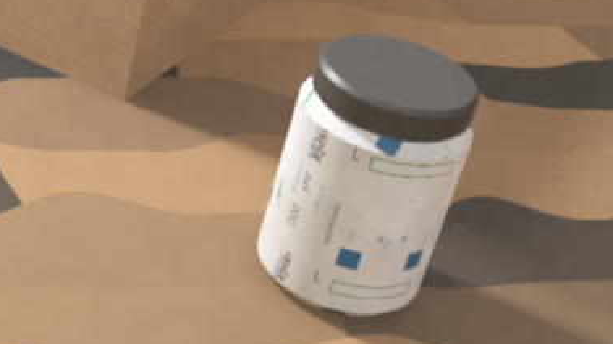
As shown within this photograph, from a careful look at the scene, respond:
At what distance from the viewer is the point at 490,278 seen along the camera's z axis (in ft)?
2.184

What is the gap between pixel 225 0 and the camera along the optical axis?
0.805m

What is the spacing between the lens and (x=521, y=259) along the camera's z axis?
2.255ft

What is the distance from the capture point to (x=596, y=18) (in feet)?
3.207

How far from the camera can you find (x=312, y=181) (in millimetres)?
582

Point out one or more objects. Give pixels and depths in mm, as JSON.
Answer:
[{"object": "jar", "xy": [367, 173], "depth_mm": 569}]

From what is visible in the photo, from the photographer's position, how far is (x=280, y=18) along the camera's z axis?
33.71 inches
